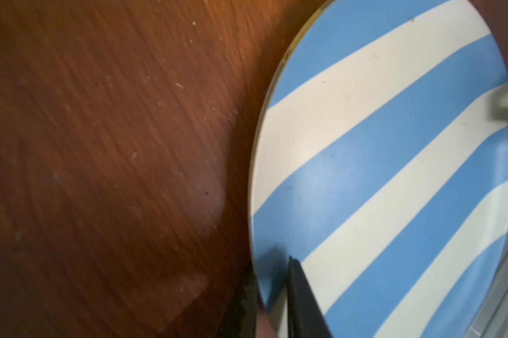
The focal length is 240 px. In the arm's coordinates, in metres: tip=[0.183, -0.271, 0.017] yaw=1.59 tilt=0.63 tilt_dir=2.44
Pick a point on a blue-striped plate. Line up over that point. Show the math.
Blue-striped plate: at (384, 166)
Spot straight below the gripper: (271, 274)
Gap right in the image ≈ 0.067 m
Gap up in the image ≈ 0.037 m
Image right, in the arm's axes = (cos(yaw), sin(yaw)) = (cos(1.59), sin(1.59)) = (-0.019, 1.000)
Image up, in the arm's axes = (-sin(yaw), cos(yaw)) = (-1.000, -0.019)
Move = gap right × image right + gap up × image up = 0.067 × (-0.019, 1.000) + 0.037 × (-1.000, -0.019) = (-0.038, 0.066) m
Goal = tip + move = (0.183, -0.271) + (-0.038, 0.066) = (0.145, -0.205) m
Length of the move = √((-0.038)² + 0.066²) = 0.076 m
Lined up to begin with (within 0.02 m)? 0.076 ≥ 0.02, so no
